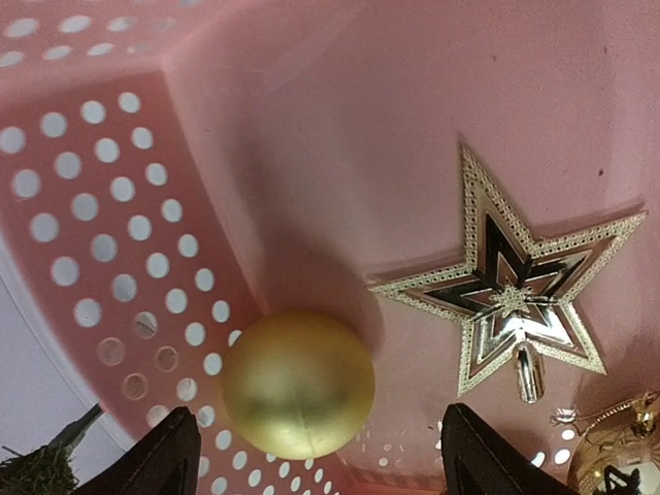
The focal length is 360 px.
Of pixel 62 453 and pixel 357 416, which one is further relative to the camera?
pixel 62 453

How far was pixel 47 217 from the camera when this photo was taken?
0.085m

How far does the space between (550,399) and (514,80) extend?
0.387 ft

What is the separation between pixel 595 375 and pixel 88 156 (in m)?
0.196

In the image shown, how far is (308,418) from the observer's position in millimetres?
108

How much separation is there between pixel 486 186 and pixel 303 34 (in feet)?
0.231

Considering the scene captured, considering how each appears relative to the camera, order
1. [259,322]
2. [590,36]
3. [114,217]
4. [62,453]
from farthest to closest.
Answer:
[62,453] → [259,322] → [114,217] → [590,36]

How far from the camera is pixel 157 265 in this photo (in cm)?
11.7

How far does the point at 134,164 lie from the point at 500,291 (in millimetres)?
131

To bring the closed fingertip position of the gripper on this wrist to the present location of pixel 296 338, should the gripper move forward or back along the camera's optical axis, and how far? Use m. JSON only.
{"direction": "forward", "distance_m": 0.021}

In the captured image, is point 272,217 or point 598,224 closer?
point 598,224

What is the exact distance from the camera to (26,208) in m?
0.080

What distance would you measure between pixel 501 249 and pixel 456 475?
0.221 ft

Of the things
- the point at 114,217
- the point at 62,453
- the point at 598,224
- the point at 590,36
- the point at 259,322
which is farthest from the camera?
the point at 62,453

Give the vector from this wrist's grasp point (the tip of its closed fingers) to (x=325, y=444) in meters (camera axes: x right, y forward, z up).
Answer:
(0.001, 0.015, -0.015)

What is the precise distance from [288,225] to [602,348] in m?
0.124

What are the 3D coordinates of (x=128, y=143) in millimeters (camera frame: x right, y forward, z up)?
(-69, 110, 37)

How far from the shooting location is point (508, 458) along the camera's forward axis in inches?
2.41

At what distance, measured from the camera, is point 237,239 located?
5.69 inches

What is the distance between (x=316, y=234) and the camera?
12.7 centimetres

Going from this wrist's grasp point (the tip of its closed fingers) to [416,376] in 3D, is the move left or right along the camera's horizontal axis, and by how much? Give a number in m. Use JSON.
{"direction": "right", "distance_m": 0.039}

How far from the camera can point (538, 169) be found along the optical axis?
0.275 ft

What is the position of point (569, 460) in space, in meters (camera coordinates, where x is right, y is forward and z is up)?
(0.121, 0.123, -0.104)

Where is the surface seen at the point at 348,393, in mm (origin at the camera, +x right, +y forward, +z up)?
(8, 111, -48)

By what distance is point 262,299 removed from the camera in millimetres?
155

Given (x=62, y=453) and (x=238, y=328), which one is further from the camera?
(x=62, y=453)

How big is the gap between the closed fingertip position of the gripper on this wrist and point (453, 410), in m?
0.038
